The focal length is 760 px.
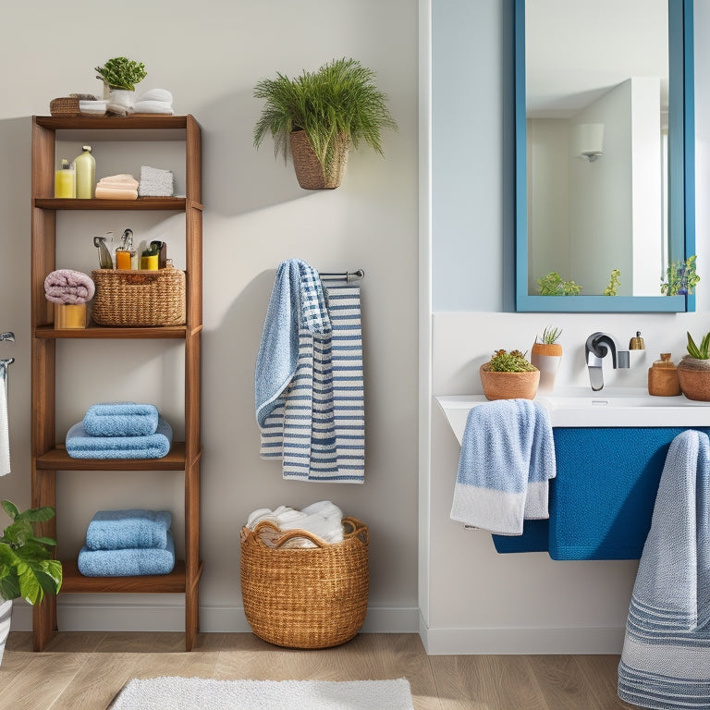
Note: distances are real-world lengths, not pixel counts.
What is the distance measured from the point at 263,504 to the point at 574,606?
45.0 inches

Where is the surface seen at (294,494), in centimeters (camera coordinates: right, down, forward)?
(-22, 51, 279)

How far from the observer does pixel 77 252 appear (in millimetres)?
2732

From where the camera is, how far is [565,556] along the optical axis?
2.15m

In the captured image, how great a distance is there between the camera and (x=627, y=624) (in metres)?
2.20

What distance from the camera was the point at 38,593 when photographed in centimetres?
229

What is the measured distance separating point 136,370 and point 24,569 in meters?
0.78

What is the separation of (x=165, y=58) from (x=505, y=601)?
2.23m

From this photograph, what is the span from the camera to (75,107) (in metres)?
2.50

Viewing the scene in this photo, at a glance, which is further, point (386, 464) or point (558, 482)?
point (386, 464)

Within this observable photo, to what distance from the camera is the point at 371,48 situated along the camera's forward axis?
2725 millimetres

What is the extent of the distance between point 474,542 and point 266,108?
1.67 m

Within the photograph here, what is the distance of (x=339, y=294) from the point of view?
2691 millimetres

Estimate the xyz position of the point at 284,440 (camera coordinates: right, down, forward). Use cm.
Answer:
(-25, 30, 264)

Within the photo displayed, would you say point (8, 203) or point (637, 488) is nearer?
point (637, 488)

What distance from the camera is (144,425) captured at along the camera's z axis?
253 centimetres

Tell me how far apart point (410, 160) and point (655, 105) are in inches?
33.9

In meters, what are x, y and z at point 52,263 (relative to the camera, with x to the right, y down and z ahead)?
(-1.07, -0.33, 2.70)

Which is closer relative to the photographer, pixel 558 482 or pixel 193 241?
pixel 558 482

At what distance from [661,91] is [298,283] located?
1414 millimetres

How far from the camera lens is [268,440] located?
2709mm
